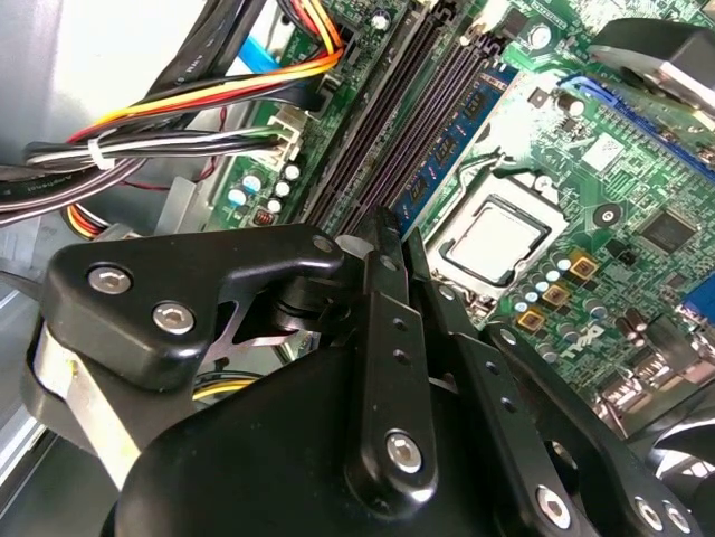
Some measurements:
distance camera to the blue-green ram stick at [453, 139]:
15.5 cm
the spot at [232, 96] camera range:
13.0 cm
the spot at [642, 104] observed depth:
13.6 cm
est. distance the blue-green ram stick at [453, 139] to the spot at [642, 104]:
5.9 cm
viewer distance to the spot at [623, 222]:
20.0 cm
